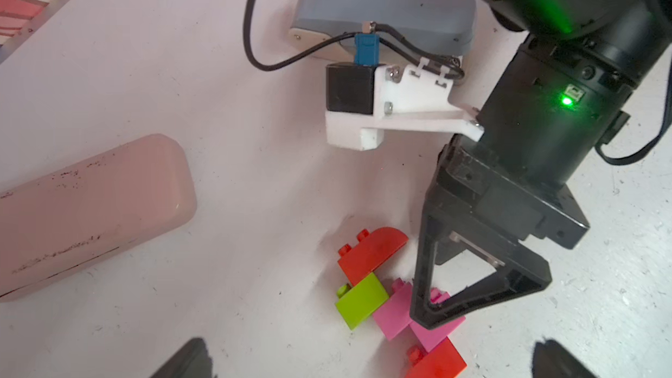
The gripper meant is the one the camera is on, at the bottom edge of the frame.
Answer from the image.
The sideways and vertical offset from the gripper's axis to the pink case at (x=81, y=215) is 20.4 cm left and 6.6 cm down.
